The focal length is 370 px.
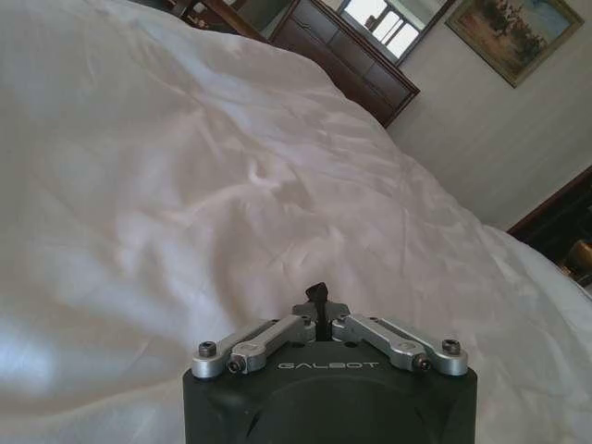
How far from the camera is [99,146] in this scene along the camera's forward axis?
23.2 centimetres

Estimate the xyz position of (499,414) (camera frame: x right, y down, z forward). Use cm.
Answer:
(18.9, 17.6, 33.9)

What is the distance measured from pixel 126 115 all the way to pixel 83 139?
55 mm

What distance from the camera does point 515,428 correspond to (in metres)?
0.342

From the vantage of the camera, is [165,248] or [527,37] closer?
[165,248]

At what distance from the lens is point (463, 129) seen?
311.6cm

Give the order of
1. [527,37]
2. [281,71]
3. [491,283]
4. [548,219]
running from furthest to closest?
[548,219]
[527,37]
[281,71]
[491,283]

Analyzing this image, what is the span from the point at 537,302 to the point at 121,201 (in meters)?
0.893

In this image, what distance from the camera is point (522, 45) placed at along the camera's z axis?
2806 mm

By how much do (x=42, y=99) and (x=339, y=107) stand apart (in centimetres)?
89.9

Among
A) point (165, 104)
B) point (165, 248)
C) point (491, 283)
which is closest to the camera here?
point (165, 248)

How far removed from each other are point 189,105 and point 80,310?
0.918ft

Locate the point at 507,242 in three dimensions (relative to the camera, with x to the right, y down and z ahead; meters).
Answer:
(0.829, 0.063, 1.441)

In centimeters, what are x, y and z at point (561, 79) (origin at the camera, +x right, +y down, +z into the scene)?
(206.1, -116.2, 284.5)

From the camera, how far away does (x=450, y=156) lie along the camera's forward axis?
321.4 cm

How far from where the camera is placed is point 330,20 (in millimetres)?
2604

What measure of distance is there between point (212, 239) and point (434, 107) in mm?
3272

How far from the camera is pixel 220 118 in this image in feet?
1.463

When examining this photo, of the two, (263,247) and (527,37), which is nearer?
(263,247)

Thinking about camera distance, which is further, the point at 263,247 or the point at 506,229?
the point at 506,229

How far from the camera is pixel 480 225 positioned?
1291mm

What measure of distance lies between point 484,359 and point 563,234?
335.0cm

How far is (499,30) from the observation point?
2797mm
